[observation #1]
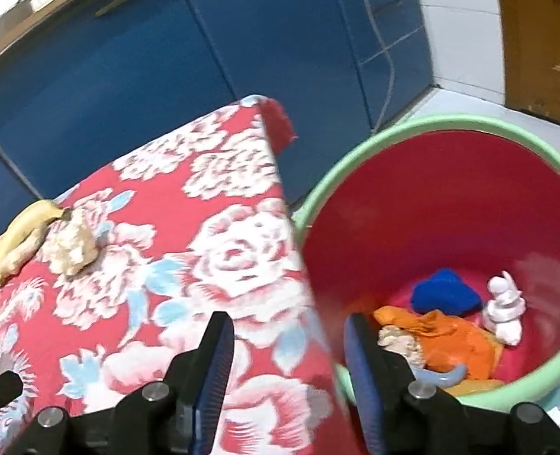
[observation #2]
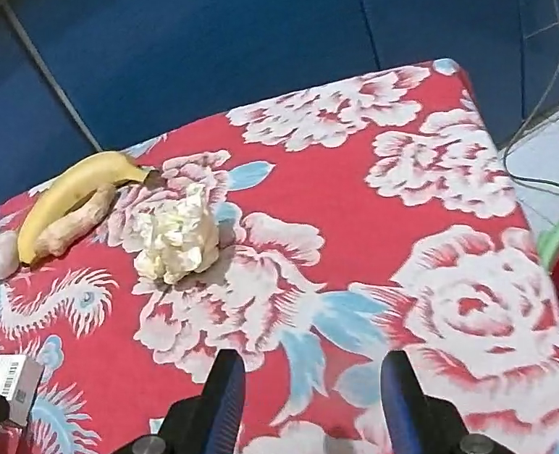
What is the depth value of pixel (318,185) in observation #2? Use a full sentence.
Measured from the camera, pixel (318,185) in observation #2 is 30 centimetres away.
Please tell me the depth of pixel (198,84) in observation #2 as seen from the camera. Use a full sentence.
From the lens, pixel (198,84) in observation #2 is about 62 centimetres away.
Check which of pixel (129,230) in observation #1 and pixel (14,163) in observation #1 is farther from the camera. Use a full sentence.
Of the pair pixel (129,230) in observation #1 and pixel (14,163) in observation #1, the one farther out is pixel (14,163) in observation #1.
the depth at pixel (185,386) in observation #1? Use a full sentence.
Pixel (185,386) in observation #1 appears at a camera distance of 8 centimetres.
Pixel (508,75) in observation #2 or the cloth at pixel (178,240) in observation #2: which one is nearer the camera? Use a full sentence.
From the camera's viewpoint, the closer of pixel (508,75) in observation #2 and the cloth at pixel (178,240) in observation #2 is the cloth at pixel (178,240) in observation #2.
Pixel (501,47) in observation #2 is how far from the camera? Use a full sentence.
The estimated depth of pixel (501,47) in observation #2 from the camera is 81 centimetres.
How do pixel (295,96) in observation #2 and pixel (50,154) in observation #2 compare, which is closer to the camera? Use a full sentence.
From the camera's viewpoint, the closer of pixel (295,96) in observation #2 and pixel (50,154) in observation #2 is pixel (295,96) in observation #2.
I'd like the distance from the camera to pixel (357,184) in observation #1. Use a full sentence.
Pixel (357,184) in observation #1 appears at a camera distance of 32 centimetres.
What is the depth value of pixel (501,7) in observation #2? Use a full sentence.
From the lens, pixel (501,7) in observation #2 is about 75 centimetres away.
